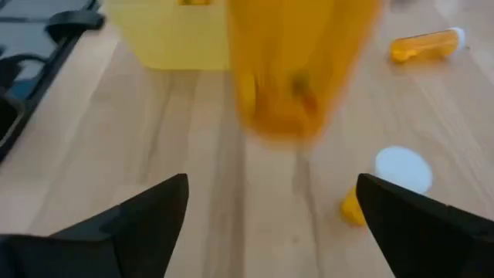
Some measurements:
**Question:** Is the bottle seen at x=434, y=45 too wide for a parallel gripper with a 4 cm stroke?
**Answer:** No

**Question:** If we moved the bottle instead of the camera, which way sideways would it need to go to be horizontally centred in the photo?
**Answer:** Left

**Question:** In the displayed image, does the white cap seen at x=402, y=167 lie down or up relative to the bottle?
**Answer:** Down

**Question:** To reach the bottle, which is stationary, would the white cap seen at x=402, y=167 move closer to the camera or farther from the camera?
**Answer:** Farther

